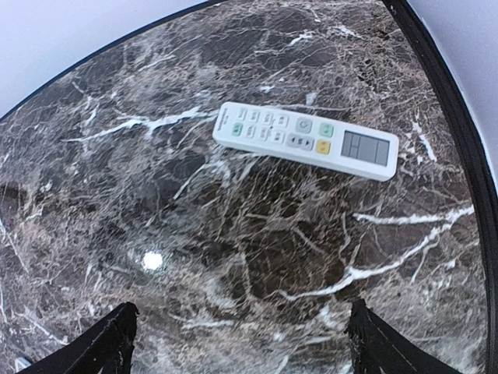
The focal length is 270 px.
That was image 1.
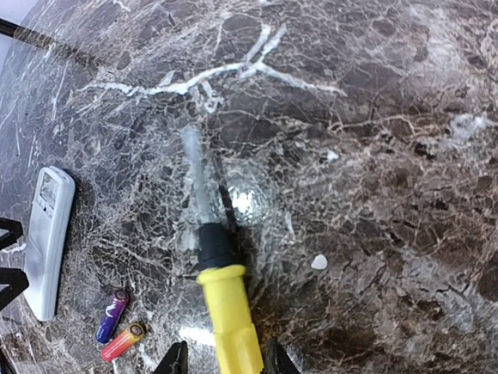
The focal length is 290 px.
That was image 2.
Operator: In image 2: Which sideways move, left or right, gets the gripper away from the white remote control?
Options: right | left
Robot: right
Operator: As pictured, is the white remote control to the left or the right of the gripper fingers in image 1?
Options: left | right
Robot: right
